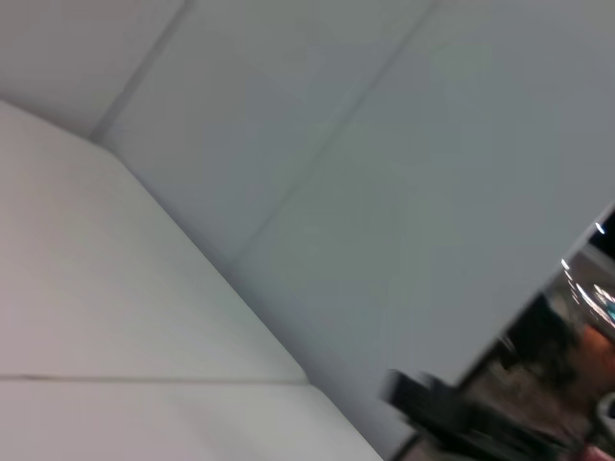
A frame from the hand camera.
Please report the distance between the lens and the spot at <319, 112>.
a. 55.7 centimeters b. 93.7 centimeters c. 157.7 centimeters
b
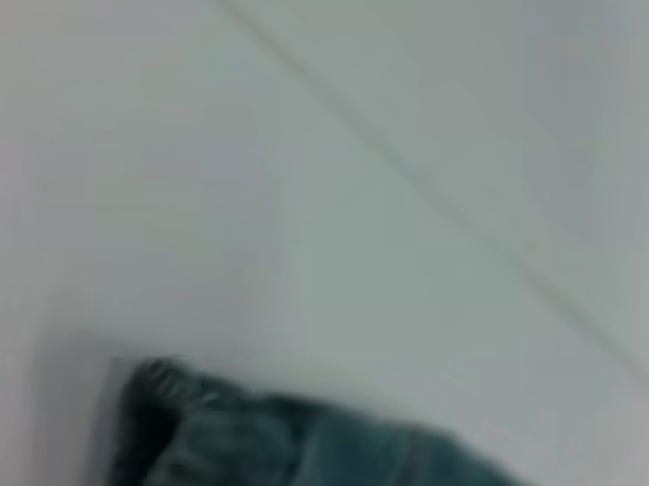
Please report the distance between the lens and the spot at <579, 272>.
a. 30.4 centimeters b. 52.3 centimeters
b
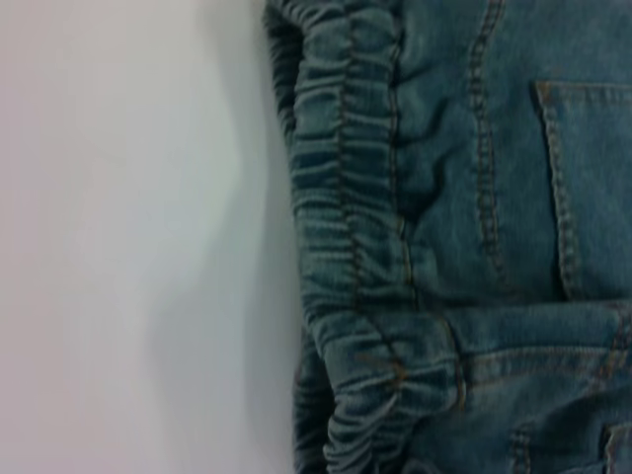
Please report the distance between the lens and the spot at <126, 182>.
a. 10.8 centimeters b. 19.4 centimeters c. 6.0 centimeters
b
